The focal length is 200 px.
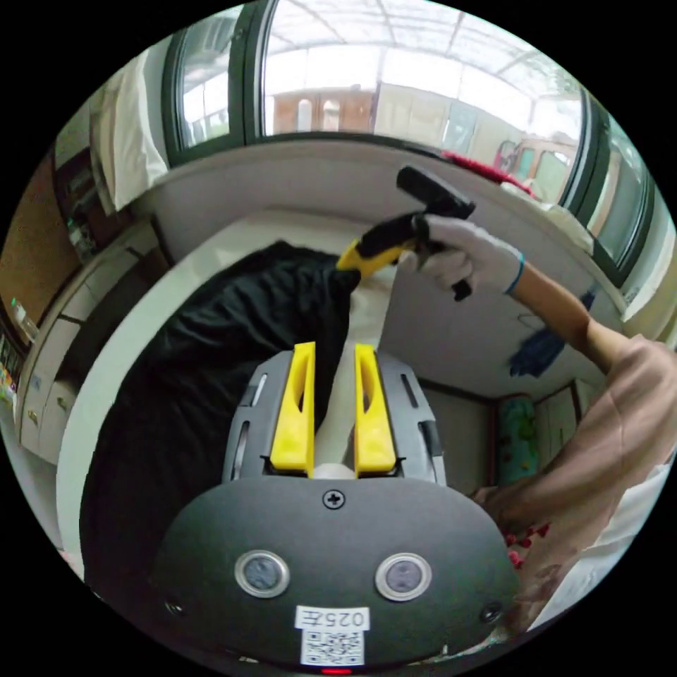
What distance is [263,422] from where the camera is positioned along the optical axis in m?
0.071

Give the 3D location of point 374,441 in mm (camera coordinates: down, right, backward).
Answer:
(35, 12, -66)

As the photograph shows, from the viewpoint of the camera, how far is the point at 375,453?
6.2cm

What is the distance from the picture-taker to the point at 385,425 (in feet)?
0.234

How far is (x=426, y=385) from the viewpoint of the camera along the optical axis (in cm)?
123.1

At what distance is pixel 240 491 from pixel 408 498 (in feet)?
0.158

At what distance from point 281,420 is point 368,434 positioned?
0.112 feet

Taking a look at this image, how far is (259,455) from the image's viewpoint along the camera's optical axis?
0.060 meters

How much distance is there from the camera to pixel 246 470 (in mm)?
54

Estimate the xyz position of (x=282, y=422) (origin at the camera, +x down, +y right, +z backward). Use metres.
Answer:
(0.030, -0.023, -0.072)

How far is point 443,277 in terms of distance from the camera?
0.648 ft

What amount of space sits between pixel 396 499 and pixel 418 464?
0.058 ft

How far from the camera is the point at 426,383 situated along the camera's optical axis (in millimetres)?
1226

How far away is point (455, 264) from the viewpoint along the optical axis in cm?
18.2

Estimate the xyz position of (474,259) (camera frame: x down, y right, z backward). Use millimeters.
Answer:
(-96, 152, -181)

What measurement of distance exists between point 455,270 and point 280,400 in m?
0.215
